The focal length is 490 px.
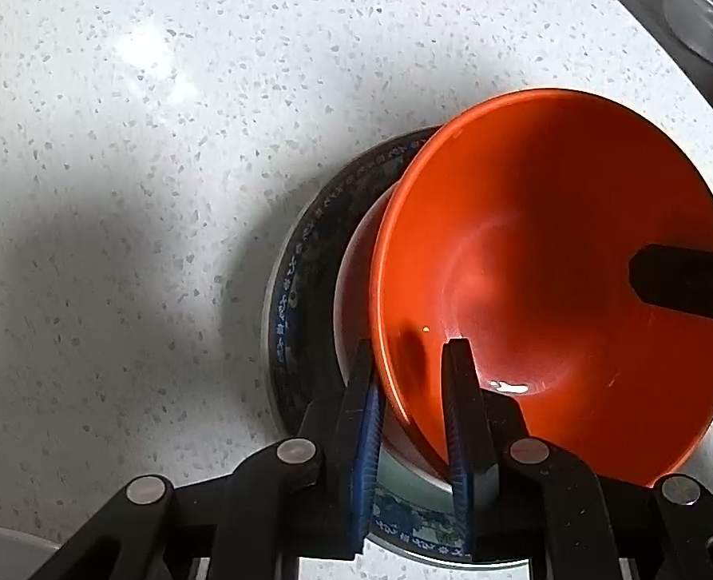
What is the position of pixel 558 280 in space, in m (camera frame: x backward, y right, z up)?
(-0.162, 0.071, 0.003)

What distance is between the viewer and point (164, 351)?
0.168 metres

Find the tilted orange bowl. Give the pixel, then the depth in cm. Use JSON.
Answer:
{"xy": [550, 278], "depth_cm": 16.2}

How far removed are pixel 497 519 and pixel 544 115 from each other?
0.361 ft

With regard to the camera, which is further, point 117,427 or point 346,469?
point 117,427

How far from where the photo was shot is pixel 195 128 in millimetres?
194

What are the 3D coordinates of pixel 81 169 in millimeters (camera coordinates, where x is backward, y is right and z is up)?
(-182, -120, 48)

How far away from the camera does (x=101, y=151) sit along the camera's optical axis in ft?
0.609

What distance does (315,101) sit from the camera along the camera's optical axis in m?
0.205

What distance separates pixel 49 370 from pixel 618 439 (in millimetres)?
204

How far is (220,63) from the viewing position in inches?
7.99

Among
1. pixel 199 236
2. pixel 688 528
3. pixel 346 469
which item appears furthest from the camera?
pixel 199 236

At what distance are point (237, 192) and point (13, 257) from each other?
0.103 m

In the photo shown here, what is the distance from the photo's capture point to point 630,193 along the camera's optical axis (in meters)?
0.145

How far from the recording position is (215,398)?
0.547ft

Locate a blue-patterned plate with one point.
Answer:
[302, 246]

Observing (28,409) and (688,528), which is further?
(28,409)

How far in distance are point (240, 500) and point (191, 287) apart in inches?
4.68

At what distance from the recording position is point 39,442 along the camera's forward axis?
0.505 feet
